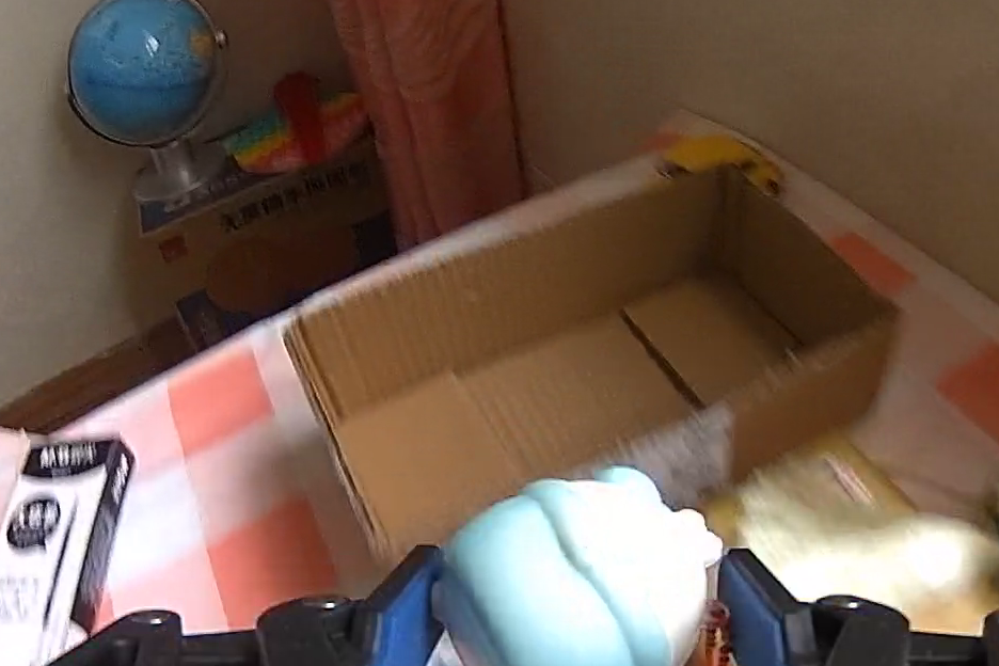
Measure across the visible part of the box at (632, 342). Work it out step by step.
Real span ≈ 24.4 cm
Endpoints: (340, 468), (836, 255)
Span in pixels = √((836 − 340)² + (468 − 255)²) = 540 px
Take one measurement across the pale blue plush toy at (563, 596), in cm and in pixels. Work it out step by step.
Real span ≈ 4.2 cm
Endpoints: (445, 564), (696, 634)
Span in pixels = √((696 − 445)² + (634 − 564)²) = 261 px
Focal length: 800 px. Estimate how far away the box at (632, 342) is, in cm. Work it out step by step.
Distance from the camera = focal length × real span / span in pixels = 800 × 24.4 / 540 = 36.1 cm
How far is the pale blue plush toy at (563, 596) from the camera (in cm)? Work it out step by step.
Distance from the camera = focal length × real span / span in pixels = 800 × 4.2 / 261 = 12.9 cm
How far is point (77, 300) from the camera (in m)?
1.08
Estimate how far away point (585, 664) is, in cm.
11.5
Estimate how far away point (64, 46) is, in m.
0.86
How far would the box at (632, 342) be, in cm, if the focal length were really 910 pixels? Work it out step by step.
Distance from the camera = focal length × real span / span in pixels = 910 × 24.4 / 540 = 41.1 cm
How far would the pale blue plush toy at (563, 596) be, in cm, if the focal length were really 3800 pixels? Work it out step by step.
Distance from the camera = focal length × real span / span in pixels = 3800 × 4.2 / 261 = 61.1 cm
